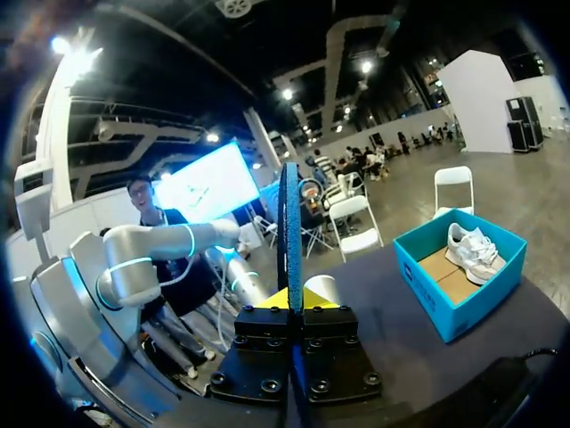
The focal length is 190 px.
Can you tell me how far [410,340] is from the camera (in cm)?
34.0

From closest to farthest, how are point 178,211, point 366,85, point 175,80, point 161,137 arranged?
point 178,211 < point 175,80 < point 161,137 < point 366,85

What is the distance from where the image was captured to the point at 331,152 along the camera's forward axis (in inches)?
251.42

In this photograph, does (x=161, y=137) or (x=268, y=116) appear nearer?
(x=161, y=137)

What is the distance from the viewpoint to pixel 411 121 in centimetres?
541.1

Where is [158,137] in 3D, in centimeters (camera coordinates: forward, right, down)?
(421.4, -432.1, -252.4)

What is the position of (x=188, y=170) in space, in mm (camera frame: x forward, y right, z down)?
(1609, -1093, -486)

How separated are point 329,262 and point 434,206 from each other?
1924 millimetres

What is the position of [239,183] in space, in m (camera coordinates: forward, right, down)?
(1.798, -0.586, -0.361)

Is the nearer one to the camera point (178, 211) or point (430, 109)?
point (178, 211)

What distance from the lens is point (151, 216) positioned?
103.0 cm

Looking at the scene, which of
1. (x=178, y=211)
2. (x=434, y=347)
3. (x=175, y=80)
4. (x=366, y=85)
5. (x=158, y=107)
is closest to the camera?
(x=434, y=347)

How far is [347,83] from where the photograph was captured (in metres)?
5.555

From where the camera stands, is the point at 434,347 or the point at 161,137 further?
the point at 161,137

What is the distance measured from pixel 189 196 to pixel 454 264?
6.732 feet

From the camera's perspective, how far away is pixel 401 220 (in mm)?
2633

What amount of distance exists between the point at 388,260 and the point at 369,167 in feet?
17.840

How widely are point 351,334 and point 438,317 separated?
424mm

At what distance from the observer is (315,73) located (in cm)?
487.4

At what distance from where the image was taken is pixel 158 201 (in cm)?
153.5

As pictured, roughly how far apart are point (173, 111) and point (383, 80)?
733.4 centimetres

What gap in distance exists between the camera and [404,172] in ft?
15.401

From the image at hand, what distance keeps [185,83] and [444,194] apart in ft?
20.653
